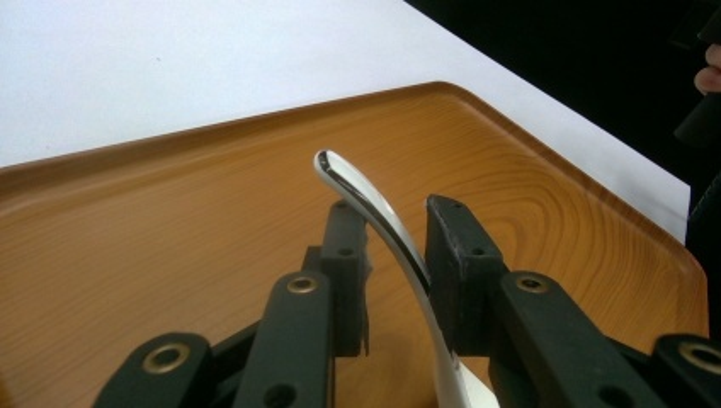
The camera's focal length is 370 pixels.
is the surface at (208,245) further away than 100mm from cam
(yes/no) Yes.
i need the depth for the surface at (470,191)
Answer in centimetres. 26cm or so.
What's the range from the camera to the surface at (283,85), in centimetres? About 27cm.
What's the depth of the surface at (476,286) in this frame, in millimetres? 74mm, roughly.
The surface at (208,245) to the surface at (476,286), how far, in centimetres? It comes to 12cm.
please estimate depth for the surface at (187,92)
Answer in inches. Depth: 9in.
